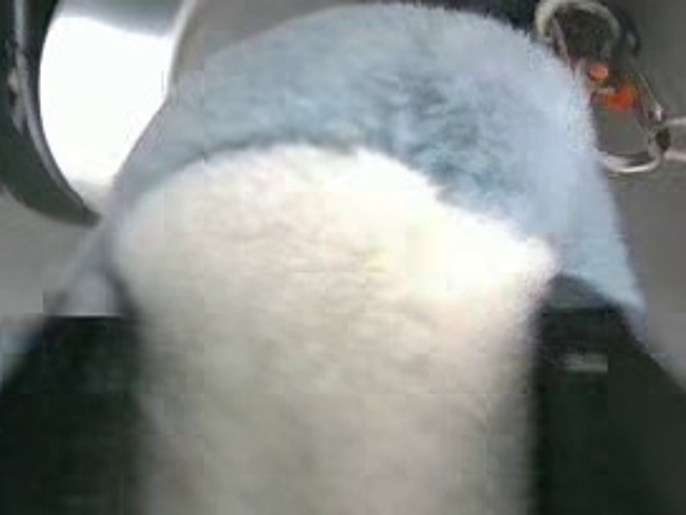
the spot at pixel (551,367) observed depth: 8.3 cm
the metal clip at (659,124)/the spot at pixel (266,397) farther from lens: the metal clip at (659,124)
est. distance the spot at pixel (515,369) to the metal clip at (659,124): 75.2 cm
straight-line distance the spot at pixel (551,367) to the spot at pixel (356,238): 1.9 cm
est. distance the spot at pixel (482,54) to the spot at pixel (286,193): 2.8 cm
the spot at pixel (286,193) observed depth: 8.0 cm
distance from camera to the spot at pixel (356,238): 8.0 cm
